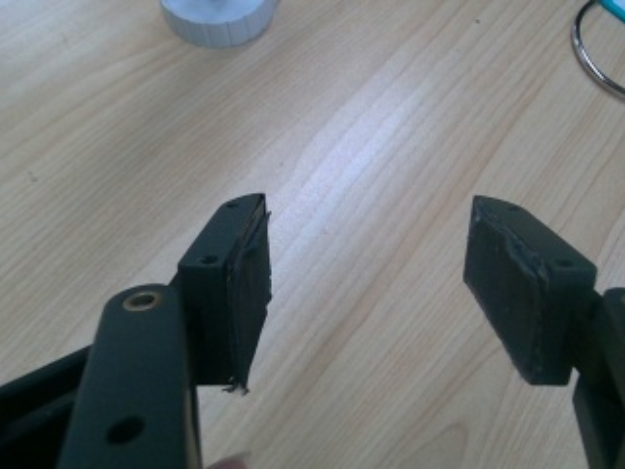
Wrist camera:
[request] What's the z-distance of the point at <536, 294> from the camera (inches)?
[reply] 3.1 inches
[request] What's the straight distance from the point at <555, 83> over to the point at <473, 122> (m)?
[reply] 0.057 meters
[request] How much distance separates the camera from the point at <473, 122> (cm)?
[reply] 21.0 centimeters
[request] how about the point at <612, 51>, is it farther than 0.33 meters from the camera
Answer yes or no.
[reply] no
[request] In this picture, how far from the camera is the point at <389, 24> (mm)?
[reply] 231 millimeters
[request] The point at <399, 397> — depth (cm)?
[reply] 16.5 centimeters
